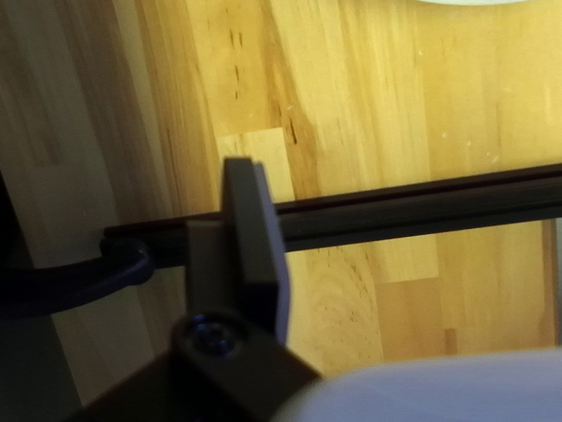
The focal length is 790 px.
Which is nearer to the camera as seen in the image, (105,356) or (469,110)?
(469,110)

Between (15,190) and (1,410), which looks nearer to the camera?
(15,190)

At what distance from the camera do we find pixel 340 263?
1.474 feet

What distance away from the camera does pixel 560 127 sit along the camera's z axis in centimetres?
41.4

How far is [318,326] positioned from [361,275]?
4.3 centimetres

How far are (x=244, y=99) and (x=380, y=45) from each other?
0.070m

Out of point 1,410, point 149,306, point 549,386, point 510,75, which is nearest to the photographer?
point 549,386

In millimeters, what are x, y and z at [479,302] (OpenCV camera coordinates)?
(109, 51, 466)

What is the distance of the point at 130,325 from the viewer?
473mm

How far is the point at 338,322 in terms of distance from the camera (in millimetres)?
471

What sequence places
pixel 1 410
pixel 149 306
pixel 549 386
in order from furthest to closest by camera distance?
pixel 1 410 → pixel 149 306 → pixel 549 386

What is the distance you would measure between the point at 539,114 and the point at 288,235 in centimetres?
13.6

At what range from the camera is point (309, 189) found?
0.428 meters

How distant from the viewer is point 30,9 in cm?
37.4

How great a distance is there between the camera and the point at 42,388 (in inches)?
23.69

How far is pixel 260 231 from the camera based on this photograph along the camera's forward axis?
0.120 meters

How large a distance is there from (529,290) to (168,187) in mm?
206

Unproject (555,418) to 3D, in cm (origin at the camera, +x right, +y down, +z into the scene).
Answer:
(2.4, 1.9, 7.7)

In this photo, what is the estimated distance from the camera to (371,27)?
0.386 m

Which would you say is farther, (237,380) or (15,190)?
(15,190)

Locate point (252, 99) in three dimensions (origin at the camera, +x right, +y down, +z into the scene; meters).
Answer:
(-0.015, -0.056, 0.402)

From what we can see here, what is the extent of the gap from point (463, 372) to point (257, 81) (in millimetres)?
327

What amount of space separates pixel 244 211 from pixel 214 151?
0.966 feet
